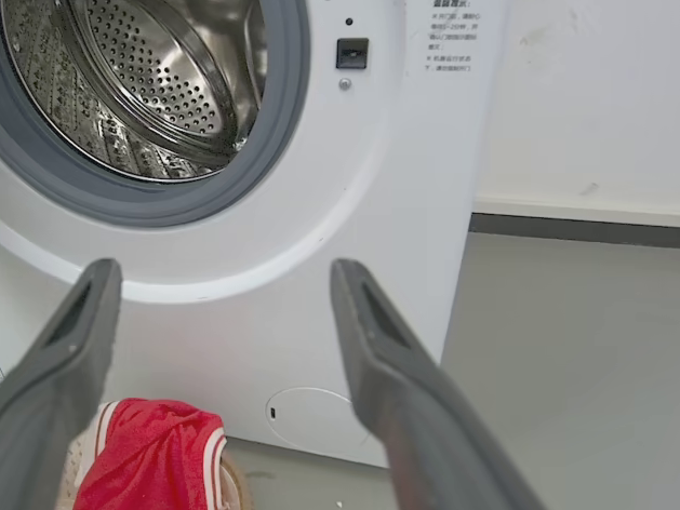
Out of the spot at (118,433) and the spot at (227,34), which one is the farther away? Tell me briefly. It's the spot at (227,34).
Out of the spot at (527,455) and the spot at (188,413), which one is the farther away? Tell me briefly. It's the spot at (527,455).
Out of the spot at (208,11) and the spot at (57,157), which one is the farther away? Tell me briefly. It's the spot at (208,11).
